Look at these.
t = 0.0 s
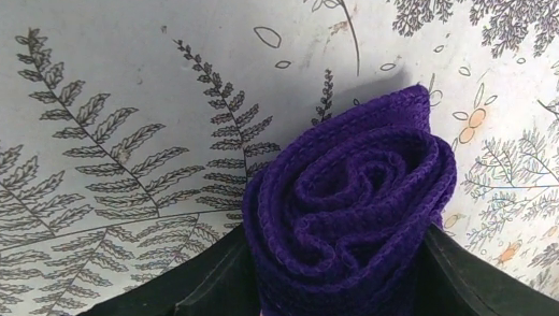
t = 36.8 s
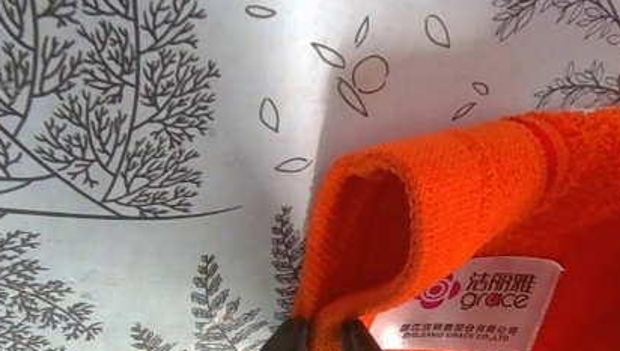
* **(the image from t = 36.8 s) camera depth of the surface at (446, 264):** 4.5 in
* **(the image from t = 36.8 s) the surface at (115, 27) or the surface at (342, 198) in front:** the surface at (115, 27)
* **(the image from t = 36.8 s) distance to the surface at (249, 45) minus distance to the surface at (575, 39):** -1.1 in
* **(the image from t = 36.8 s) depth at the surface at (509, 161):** 4.5 in
